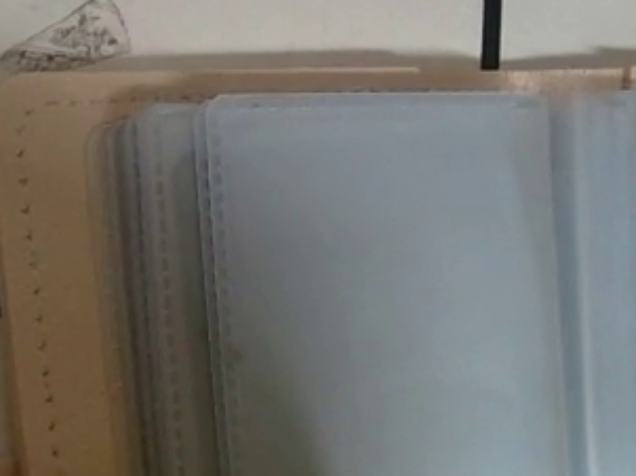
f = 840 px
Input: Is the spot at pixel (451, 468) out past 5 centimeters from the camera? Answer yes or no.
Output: yes
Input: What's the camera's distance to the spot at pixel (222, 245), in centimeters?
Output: roughly 9.6 centimeters
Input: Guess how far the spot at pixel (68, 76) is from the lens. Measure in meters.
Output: roughly 0.092 meters
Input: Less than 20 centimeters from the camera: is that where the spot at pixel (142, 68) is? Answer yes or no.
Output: yes
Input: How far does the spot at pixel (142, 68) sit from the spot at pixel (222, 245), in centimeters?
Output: roughly 2.3 centimeters
